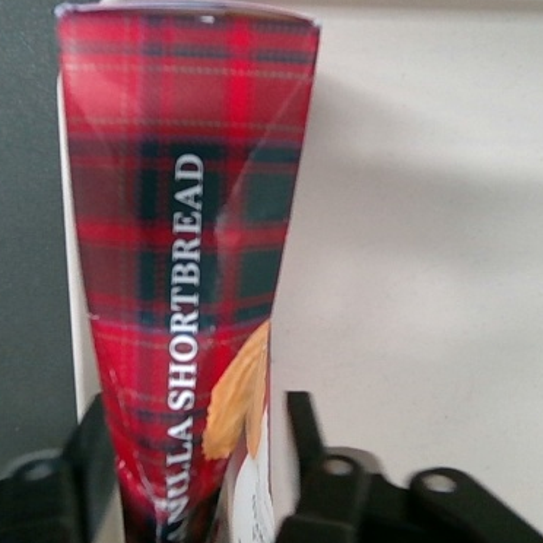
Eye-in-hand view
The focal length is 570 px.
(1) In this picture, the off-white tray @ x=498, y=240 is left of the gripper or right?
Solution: right
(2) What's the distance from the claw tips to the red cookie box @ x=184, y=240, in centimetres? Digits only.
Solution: 9.6
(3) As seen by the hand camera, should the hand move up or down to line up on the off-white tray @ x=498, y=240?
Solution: up
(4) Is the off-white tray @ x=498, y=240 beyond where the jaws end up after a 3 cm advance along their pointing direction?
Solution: yes
